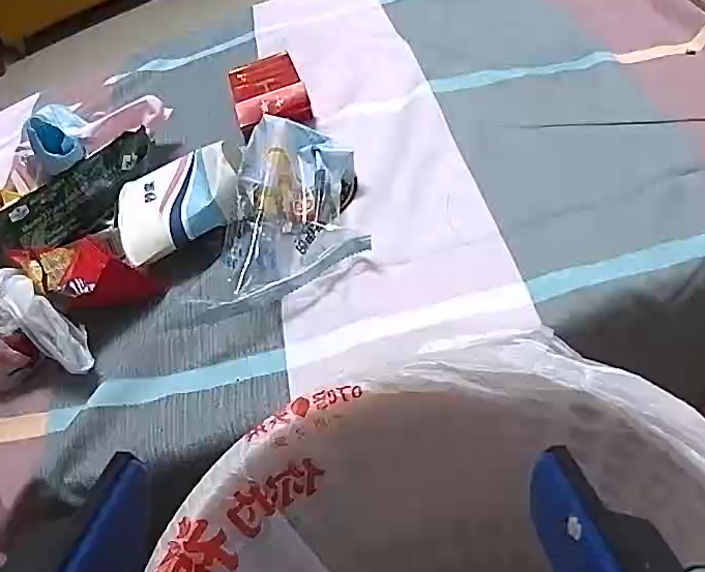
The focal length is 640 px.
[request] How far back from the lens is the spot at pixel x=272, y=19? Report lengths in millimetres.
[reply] Roughly 642 mm.
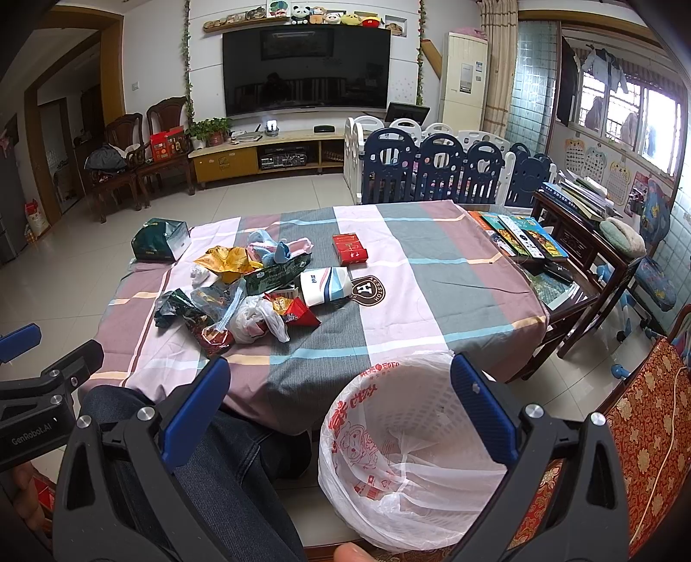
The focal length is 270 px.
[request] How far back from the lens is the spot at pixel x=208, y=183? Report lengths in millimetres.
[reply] Roughly 2318 mm.
